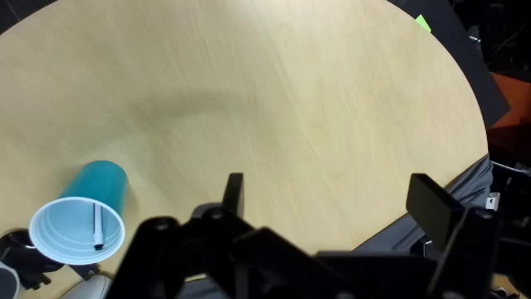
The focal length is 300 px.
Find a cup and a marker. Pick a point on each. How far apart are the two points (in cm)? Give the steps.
Cup: pixel (102, 182), depth ≈ 38.5 cm
Marker: pixel (98, 226), depth ≈ 39.0 cm
Offset in the image plane ≈ 5.7 cm
Depth offset = 39.0 − 38.5 = 0.5 cm
Distance = √(offset in the image plane² + depth offset²) = √(5.7² + 0.5²) = 5.7 cm
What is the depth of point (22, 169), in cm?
41.9
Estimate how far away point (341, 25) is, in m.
0.44
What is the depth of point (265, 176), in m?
0.52
